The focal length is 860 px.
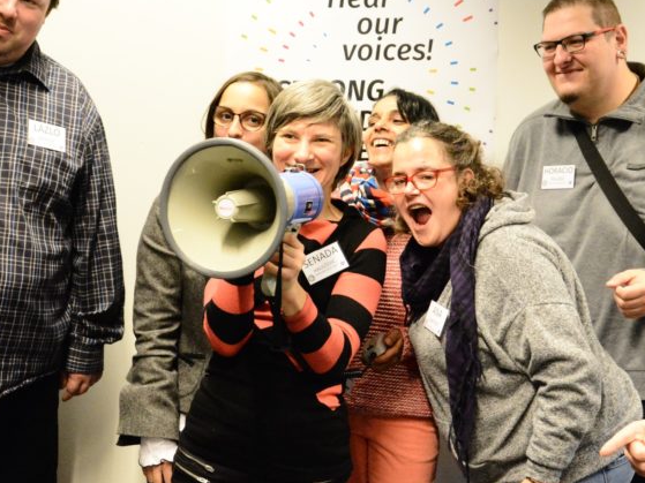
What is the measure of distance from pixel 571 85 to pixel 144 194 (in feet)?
4.78

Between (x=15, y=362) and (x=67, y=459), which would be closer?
(x=15, y=362)

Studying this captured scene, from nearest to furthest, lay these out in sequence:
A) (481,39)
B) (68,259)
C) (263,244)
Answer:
1. (263,244)
2. (68,259)
3. (481,39)

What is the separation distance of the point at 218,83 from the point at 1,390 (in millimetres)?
1218

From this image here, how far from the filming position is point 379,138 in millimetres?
2575

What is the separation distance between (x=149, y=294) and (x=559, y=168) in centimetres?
120

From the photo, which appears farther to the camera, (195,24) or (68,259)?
(195,24)

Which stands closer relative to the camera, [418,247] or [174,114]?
[418,247]

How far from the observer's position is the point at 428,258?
219 cm

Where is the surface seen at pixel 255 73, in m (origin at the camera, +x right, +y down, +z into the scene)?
(-0.19, -0.47, 2.41)

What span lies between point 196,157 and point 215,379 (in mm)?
593

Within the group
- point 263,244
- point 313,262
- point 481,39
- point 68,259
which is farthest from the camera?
point 481,39

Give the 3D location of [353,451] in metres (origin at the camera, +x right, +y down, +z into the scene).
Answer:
(0.09, 0.59, 2.43)

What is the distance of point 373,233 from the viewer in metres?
2.06

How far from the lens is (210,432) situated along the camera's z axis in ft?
6.31

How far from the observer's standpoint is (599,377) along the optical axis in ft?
6.15

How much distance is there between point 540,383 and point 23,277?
1347 mm

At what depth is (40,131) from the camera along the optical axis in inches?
91.9

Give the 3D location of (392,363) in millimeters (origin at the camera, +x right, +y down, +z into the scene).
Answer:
(185, 320, 2258)

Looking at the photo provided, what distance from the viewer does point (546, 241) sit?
2007 millimetres

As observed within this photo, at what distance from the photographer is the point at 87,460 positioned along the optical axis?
9.88 ft

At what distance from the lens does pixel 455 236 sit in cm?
207

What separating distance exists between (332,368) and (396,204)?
48 centimetres
